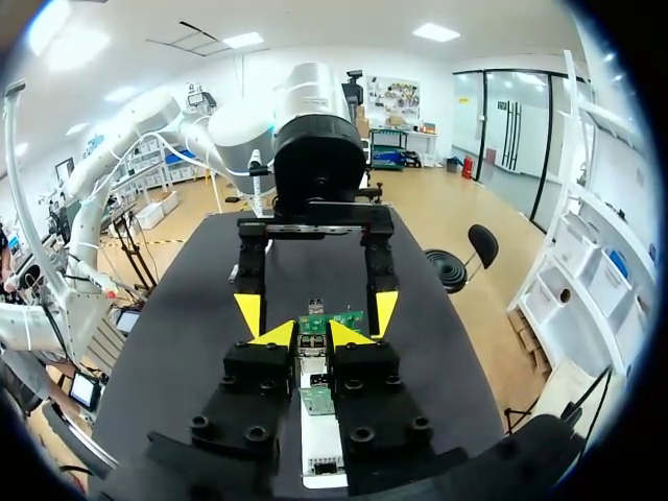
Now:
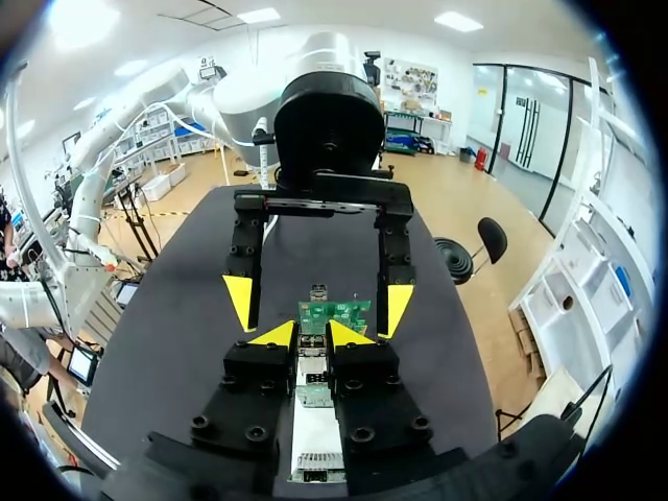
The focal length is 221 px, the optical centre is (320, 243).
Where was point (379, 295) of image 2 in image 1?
[369, 303]
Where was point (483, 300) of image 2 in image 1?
[480, 305]
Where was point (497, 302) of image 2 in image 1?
[494, 305]
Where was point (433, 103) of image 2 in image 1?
[417, 117]
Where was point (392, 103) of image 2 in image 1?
[377, 120]
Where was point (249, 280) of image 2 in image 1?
[258, 296]
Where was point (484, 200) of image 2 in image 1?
[473, 208]
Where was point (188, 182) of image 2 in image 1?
[180, 209]
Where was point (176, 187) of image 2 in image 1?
[169, 215]
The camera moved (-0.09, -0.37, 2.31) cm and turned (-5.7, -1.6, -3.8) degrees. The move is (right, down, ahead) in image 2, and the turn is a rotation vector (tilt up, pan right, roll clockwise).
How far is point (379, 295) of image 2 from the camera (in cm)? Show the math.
Match in image 1: (369, 303)
Lens distortion: small
Corrected for the turn = (369, 303) rotated by (5.7, 1.6, 3.8) degrees = (371, 283)
Parallax in y = 283 − 295 = -12 px
Pixels from centre = 283 − 243 = 40 px
Depth = (focal length × move down − pixels from centre × move ahead) / parallax = (221 × (-0.37) − 40 × 2.31) / (-12) = (-81.77 − 92.4) / (-12) = -174.17 / (-12) = 14.5 cm
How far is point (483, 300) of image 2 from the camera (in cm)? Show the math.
Match in image 1: (480, 305)
Lens distortion: too large to triangulate
Depth ≈ 115.6 cm
